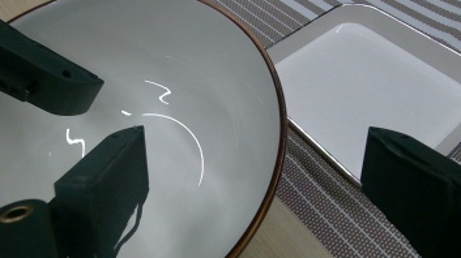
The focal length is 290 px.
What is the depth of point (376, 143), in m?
0.084
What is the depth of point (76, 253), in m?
0.065
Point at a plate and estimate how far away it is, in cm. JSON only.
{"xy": [127, 17], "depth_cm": 12.1}
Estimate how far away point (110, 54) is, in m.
0.134
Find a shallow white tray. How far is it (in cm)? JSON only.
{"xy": [368, 74], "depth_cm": 24.4}
